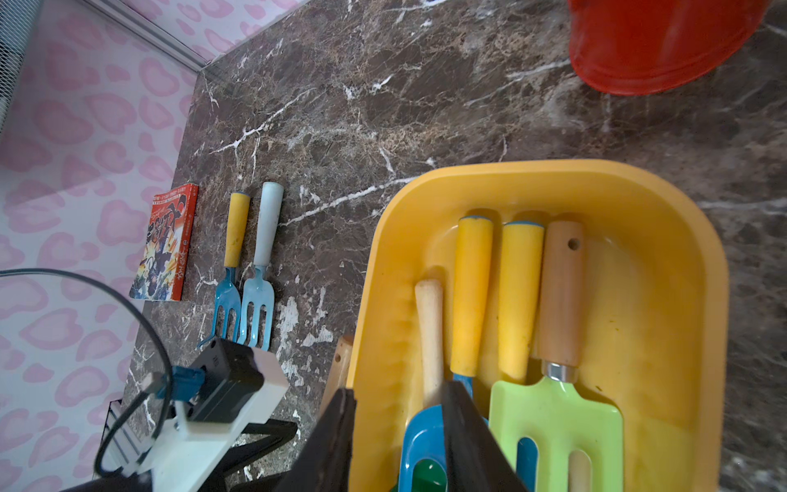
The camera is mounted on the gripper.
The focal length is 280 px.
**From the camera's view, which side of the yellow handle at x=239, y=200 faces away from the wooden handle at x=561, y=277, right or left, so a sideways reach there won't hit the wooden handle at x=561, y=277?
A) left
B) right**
A) left

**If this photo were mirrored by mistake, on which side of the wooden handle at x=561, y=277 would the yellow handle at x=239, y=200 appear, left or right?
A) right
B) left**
A) right

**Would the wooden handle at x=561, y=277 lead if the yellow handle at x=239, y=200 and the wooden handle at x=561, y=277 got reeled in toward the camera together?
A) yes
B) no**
A) yes

